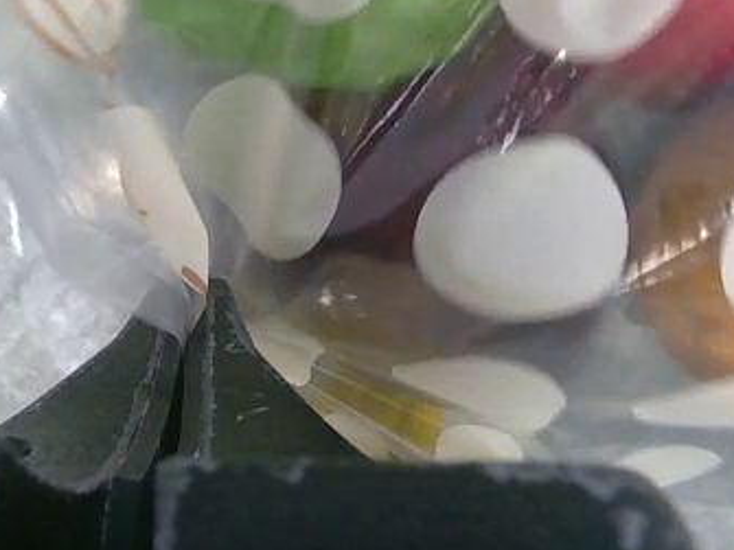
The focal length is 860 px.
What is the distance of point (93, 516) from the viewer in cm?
4.5

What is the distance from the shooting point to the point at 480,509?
3.4 cm

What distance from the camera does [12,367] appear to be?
0.227 metres

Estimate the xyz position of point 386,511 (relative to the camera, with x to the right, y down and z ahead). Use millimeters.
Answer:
(1, 9, 34)

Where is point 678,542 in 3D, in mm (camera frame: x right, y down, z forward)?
(12, 10, 35)

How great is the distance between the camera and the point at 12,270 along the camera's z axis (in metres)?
0.214

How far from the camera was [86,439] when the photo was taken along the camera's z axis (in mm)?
77

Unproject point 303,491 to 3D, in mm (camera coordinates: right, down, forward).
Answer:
(-3, 8, 34)

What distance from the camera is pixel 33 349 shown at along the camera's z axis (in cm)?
22.6

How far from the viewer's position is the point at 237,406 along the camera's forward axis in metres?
0.089

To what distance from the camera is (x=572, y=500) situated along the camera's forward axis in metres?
0.035

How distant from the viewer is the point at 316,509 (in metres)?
0.033
